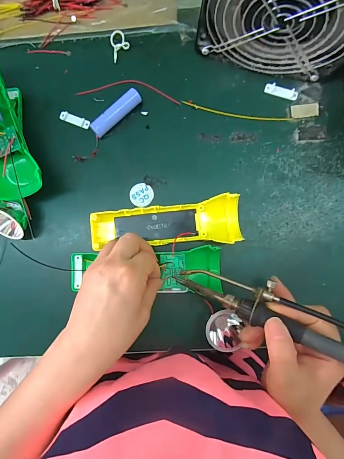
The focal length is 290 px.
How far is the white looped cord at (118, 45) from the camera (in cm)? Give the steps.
Opposite edges: (111, 32), (117, 62)
True size ≈ 3.6 cm
Apparent size = √((117 − 111)² + (62 − 32)²) = 31 px
Distance = focal length × true size ÷ apparent size = 290 × 3.6 ÷ 31 = 33.7 cm
